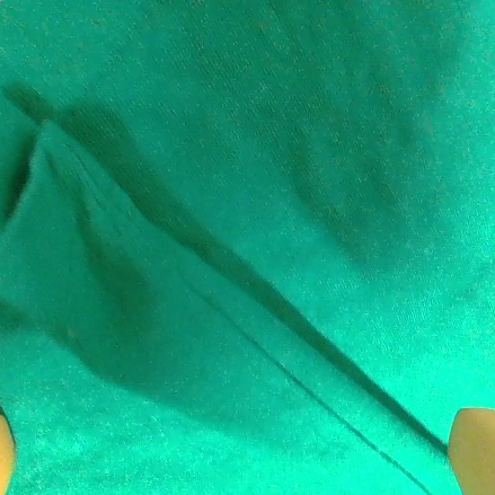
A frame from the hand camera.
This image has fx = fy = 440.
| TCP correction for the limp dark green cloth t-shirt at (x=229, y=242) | left by 0 millimeters, up by 33 millimeters |
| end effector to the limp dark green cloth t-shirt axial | 26 millimeters |
